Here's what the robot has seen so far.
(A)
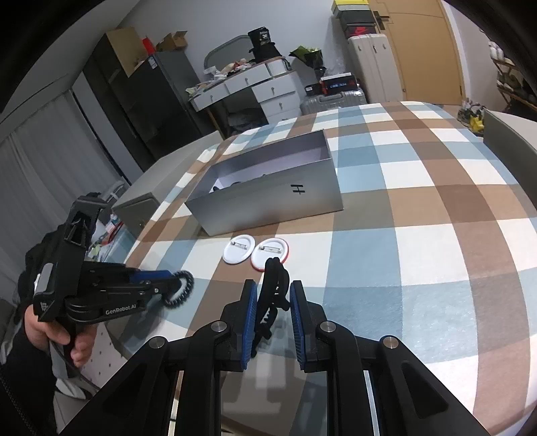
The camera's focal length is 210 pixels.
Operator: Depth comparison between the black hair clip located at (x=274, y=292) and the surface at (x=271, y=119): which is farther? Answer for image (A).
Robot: The surface at (x=271, y=119)
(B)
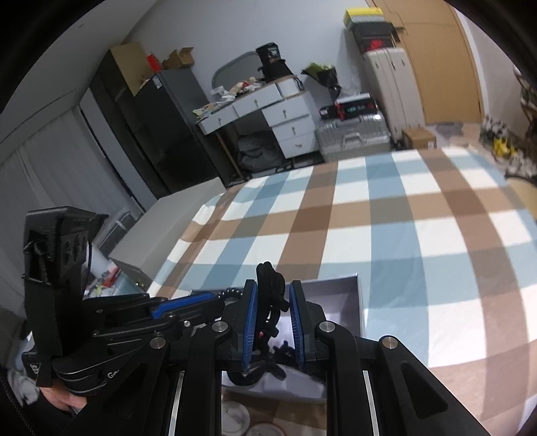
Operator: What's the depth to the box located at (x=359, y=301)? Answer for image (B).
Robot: 132 millimeters
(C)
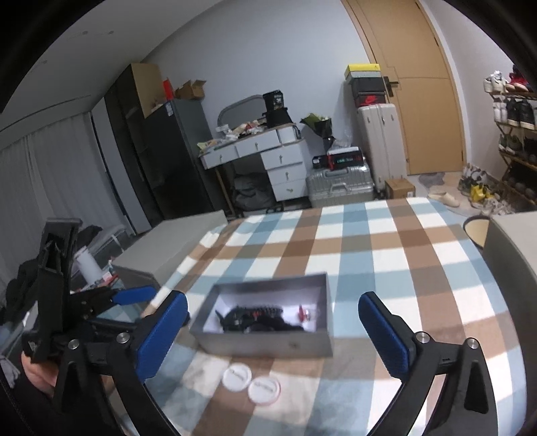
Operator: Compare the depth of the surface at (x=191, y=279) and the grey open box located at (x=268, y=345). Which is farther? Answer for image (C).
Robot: The surface at (x=191, y=279)
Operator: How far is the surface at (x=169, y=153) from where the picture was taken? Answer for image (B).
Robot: 1911 millimeters
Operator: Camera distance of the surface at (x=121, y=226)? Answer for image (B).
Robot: 1374 millimeters
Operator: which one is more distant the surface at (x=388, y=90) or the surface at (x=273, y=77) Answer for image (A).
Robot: The surface at (x=273, y=77)
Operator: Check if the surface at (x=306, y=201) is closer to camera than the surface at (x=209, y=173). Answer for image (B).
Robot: Yep
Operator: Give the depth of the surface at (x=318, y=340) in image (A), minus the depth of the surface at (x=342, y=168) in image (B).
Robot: -347 millimeters
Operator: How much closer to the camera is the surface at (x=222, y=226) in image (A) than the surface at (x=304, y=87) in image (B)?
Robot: 1208 millimeters
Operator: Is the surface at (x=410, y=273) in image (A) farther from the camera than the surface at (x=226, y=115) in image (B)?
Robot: Nope
